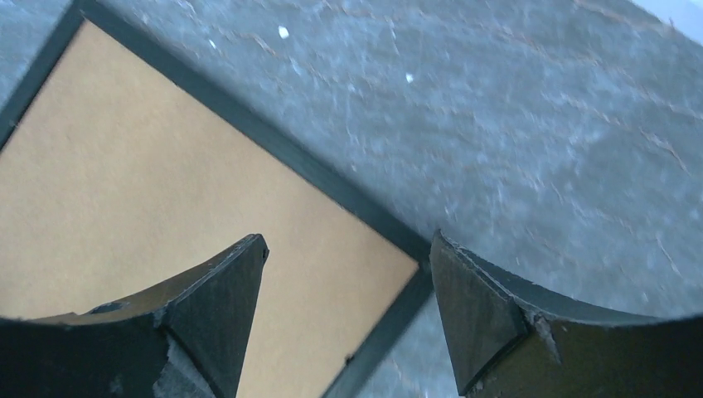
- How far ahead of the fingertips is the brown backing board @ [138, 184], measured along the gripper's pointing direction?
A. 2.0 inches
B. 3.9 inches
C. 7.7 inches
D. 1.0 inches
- B. 3.9 inches
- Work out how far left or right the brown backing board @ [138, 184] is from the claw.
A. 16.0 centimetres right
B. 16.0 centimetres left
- B. 16.0 centimetres left
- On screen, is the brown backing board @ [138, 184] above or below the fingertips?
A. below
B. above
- B. above
